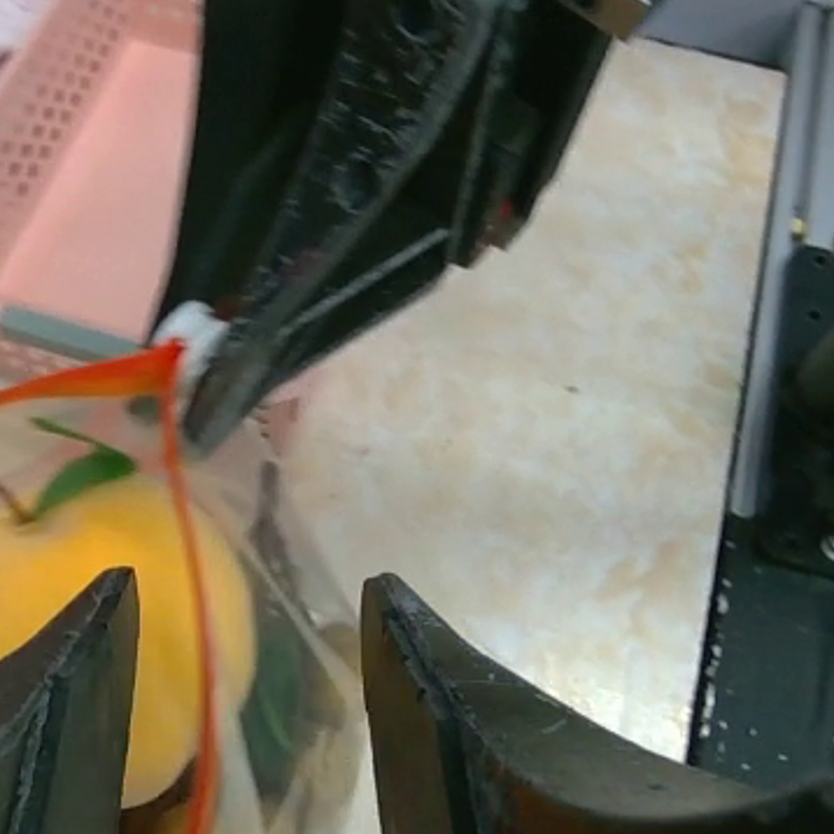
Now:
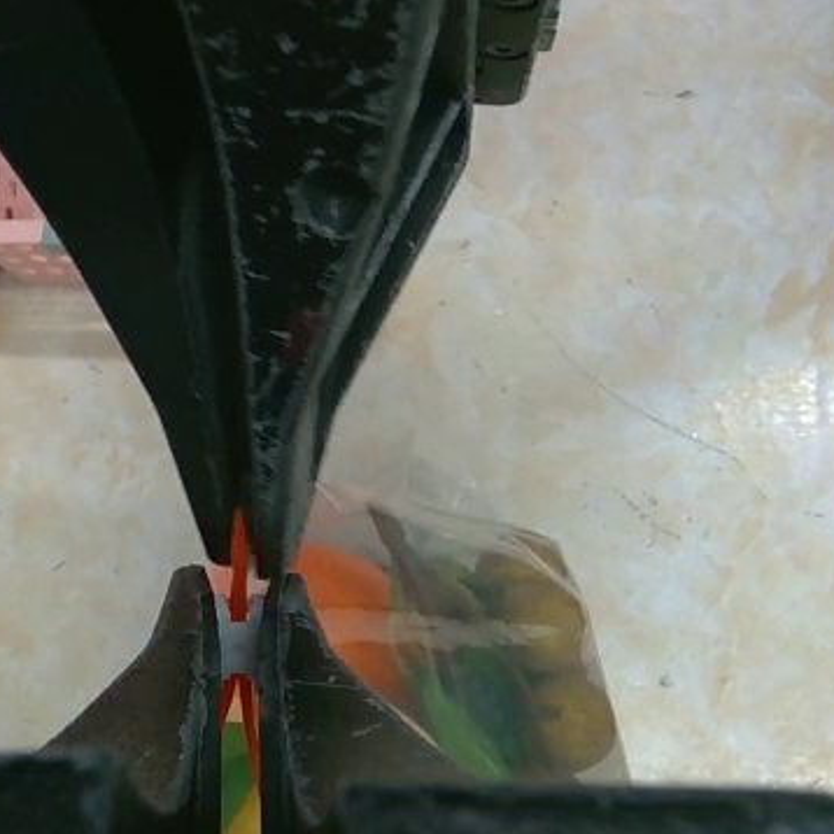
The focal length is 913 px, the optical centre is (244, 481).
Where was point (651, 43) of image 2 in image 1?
[554, 340]
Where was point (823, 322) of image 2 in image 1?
[642, 607]
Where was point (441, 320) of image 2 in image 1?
[328, 510]
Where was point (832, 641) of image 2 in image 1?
out of view
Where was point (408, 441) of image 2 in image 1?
hidden
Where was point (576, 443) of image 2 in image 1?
hidden
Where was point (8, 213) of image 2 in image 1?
out of view
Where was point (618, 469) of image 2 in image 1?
hidden
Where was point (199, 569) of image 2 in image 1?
moved
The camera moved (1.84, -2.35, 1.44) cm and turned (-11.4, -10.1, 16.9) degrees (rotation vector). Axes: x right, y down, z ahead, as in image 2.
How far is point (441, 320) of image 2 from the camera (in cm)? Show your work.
Same point in image 1: (328, 510)
Lens distortion: small
Without the rotation = (328, 510) rotated by (11.4, 10.1, -16.9) degrees = (473, 275)
Parallax in y = 275 − 320 = -45 px
Pixels from centre = 275 − 481 = -206 px
Depth = (focal length × move down − pixels from centre × move ahead) ÷ parallax = (913 × (-2.35) − (-206) × 1.44) ÷ (-45) = (-2145.55 − (-296.64)) ÷ (-45) = -1848.91 ÷ (-45) = 41.1 cm
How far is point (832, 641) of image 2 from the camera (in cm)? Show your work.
Same point in image 1: out of view, so can't triangulate
Depth ≈ 35.3 cm
